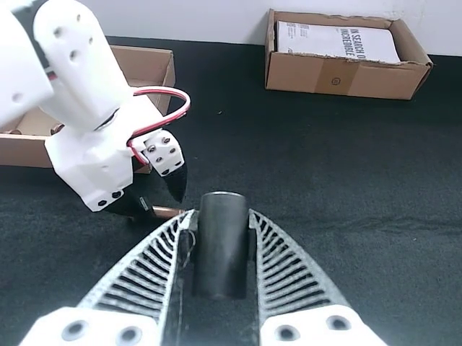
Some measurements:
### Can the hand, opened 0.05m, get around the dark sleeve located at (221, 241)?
Yes

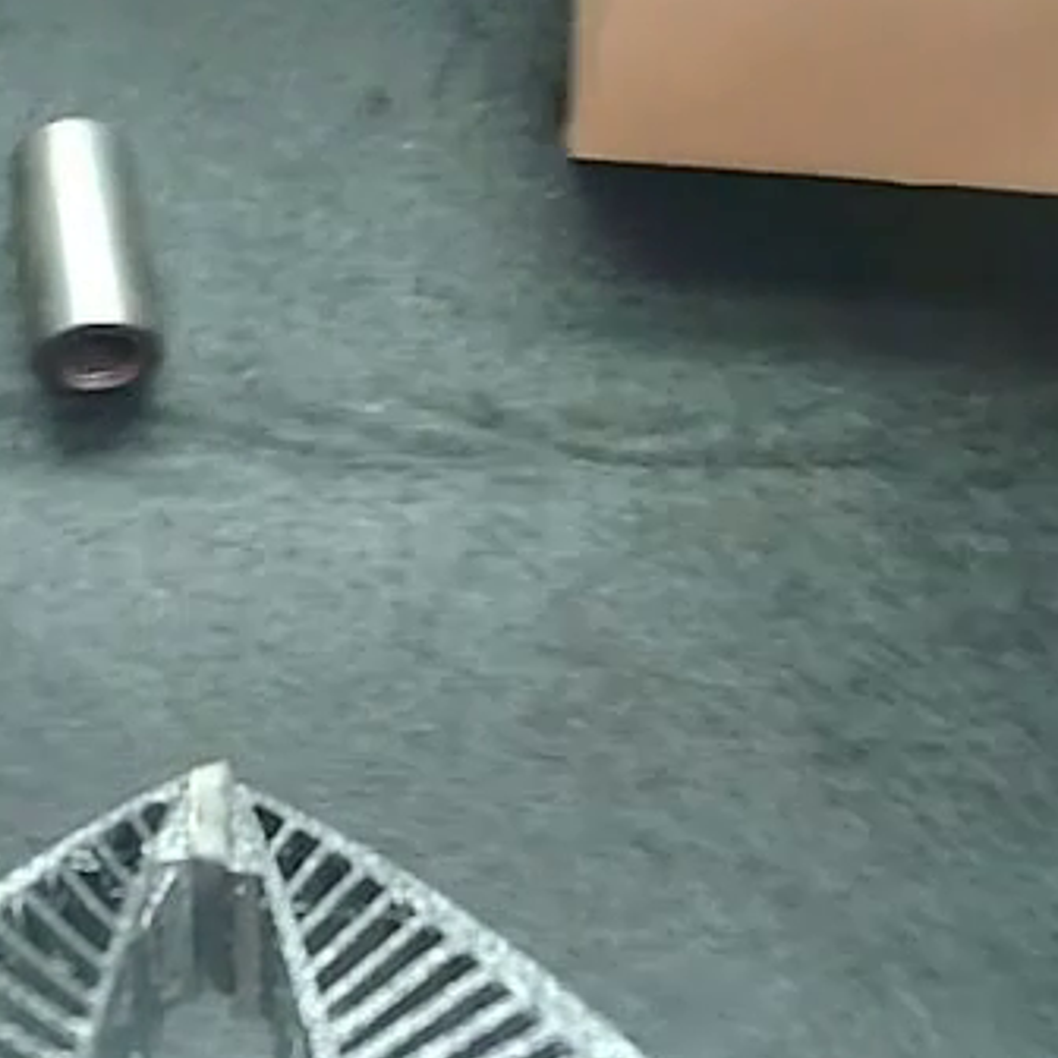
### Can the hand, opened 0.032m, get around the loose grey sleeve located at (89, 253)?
Yes

